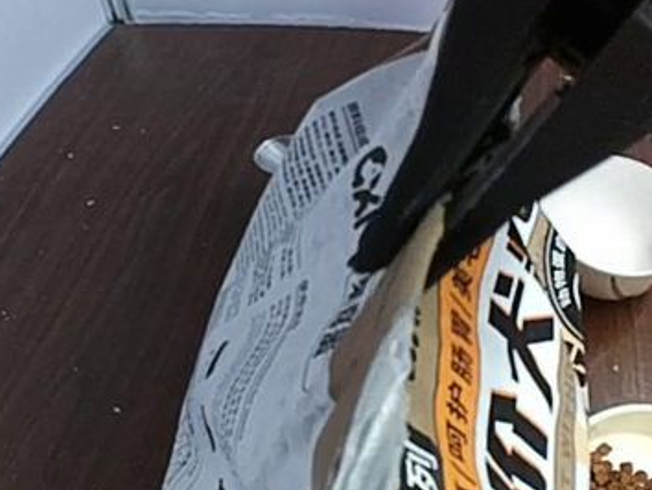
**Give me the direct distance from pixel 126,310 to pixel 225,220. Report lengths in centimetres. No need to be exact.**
12 cm

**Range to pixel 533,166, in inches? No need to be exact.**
4 in

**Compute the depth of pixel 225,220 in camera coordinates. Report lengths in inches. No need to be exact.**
21 in

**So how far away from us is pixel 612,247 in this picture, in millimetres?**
452 mm

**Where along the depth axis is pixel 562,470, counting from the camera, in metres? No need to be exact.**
0.19 m

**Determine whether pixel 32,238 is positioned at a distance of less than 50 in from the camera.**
yes

